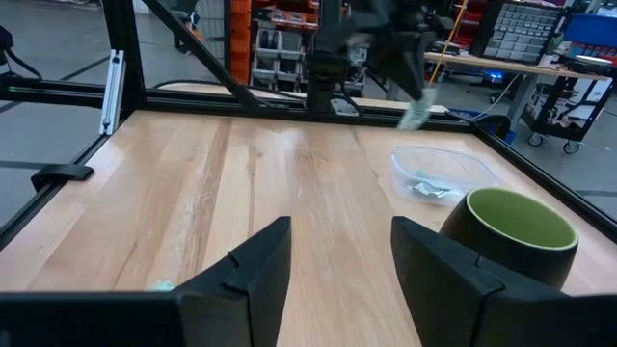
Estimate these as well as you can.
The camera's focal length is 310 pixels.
<question>how far left right up down to get on the mug at (538,250)
[A] 15.8 cm to the right, then 7.6 cm down [B] 15.8 cm to the left, then 7.6 cm down [C] 15.8 cm to the left, then 7.6 cm up [D] 15.8 cm to the right, then 7.6 cm up</question>
<answer>[A] 15.8 cm to the right, then 7.6 cm down</answer>
<question>Determine the axial distance between the fingertips and the mug at (538,250).
[A] 16.3 cm [B] 9.8 cm</question>
<answer>[B] 9.8 cm</answer>
